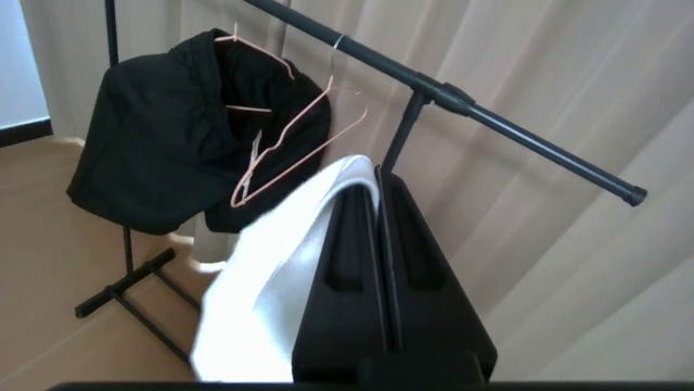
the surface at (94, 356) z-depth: 1.1 meters
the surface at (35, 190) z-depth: 1.5 meters
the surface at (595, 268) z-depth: 0.7 meters
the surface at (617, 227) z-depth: 0.7 meters
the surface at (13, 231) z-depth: 1.4 meters
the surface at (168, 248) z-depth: 1.5 meters
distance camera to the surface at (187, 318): 1.3 meters
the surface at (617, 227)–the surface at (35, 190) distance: 2.1 meters
